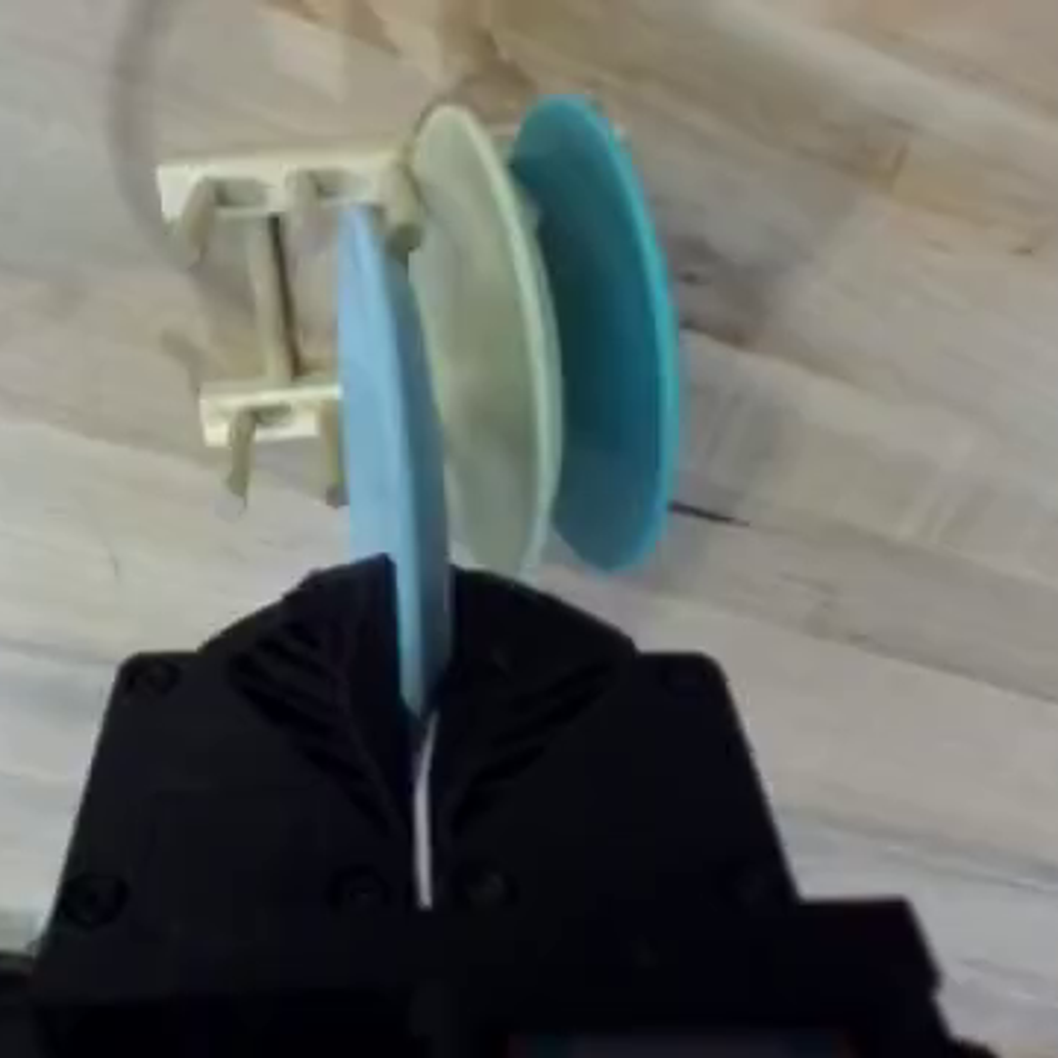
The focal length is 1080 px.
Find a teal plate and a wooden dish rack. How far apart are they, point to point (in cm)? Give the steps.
Teal plate: at (612, 310), depth: about 22.5 cm
Wooden dish rack: at (274, 330), depth: about 31.8 cm
Offset across the image: about 8.3 cm
Depth offset = 31.8 - 22.5 = 9.3 cm
Straight-line distance = sqrt(offset across the image^2 + depth offset^2) = sqrt(8.3^2 + 9.3^2) = 12.5 cm
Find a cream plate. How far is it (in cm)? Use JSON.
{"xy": [483, 324], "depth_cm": 24.0}
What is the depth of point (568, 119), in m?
0.23
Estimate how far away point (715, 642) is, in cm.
39.1
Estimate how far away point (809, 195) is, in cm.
31.5
